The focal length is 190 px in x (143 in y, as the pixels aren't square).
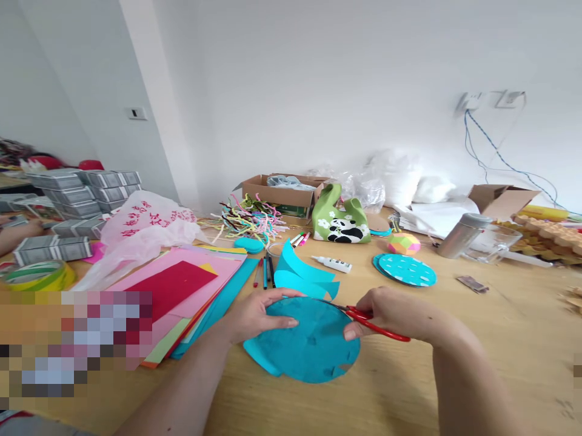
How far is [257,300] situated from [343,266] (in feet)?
1.02

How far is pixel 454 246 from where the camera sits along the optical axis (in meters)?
0.63

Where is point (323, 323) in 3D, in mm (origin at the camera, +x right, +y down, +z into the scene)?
(47, 206, 280)

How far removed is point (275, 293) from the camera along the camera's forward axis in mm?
299

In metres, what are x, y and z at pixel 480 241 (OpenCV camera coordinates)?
(0.633, 0.106, 0.639)

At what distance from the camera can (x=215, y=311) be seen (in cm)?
39.2

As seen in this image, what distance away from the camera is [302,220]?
87.0 cm

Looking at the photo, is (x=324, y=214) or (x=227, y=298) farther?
(x=324, y=214)

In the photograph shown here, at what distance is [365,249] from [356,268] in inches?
5.19

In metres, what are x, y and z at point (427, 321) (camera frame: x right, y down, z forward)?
(0.152, 0.152, 0.212)

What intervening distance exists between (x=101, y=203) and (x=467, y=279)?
1.26m

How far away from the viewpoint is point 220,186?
155.1 centimetres

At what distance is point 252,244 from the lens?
60.2 cm

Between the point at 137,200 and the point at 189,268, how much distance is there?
1.283ft

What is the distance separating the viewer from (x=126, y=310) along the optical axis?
0.37 m

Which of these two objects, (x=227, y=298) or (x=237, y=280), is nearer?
(x=227, y=298)

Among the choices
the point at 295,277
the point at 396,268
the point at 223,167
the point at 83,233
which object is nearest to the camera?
the point at 295,277

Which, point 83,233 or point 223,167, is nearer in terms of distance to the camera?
point 83,233

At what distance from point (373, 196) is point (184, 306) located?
0.89 metres

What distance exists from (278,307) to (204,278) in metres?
0.28

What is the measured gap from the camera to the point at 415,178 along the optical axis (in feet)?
3.15

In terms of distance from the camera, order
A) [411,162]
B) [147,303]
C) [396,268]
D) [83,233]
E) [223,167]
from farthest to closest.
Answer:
[223,167], [411,162], [83,233], [396,268], [147,303]

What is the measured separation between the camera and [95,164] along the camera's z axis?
141.9cm
